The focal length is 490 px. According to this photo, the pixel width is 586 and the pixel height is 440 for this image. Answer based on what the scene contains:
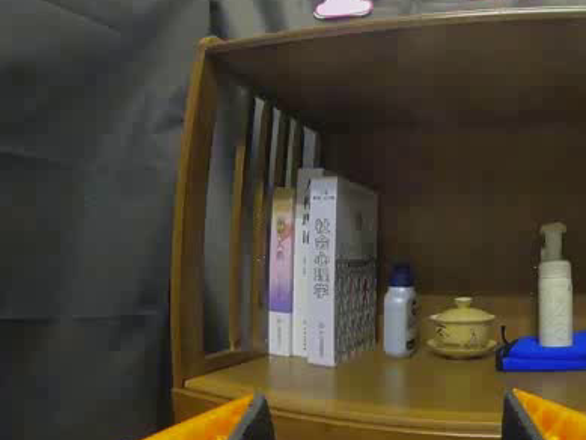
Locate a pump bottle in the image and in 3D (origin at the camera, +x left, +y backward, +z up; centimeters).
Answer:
(553, 285), at (-32.1, -55.1, -10.0)

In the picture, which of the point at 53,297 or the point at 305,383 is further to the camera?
the point at 53,297

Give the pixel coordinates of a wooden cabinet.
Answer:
(485,79)

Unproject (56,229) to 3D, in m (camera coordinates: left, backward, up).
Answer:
(0.506, -0.966, -0.031)

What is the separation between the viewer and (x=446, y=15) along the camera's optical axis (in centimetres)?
38.6

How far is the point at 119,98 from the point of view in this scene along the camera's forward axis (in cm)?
114.4

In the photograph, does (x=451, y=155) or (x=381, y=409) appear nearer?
(x=381, y=409)

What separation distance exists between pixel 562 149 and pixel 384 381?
45.9cm

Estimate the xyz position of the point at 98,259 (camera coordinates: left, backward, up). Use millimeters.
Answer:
(430, -1026, -104)

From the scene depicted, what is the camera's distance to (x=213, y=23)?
1.507 meters

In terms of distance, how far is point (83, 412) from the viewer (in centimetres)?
92.7

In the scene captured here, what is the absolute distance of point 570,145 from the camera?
632 mm

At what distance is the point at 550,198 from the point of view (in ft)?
2.099

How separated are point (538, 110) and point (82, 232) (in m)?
0.924

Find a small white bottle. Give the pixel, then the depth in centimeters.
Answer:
[399,314], 58.8 centimeters

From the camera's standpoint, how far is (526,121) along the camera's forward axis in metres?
0.636

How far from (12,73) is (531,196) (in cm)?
103.7

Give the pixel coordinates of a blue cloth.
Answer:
(576, 356)

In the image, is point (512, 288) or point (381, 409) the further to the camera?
point (512, 288)

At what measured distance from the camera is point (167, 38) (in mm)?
1306

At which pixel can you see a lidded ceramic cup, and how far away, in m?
(464,329), 0.556 m

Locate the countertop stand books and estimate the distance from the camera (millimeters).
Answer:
(321, 268), 559 millimeters

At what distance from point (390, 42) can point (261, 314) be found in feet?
1.277
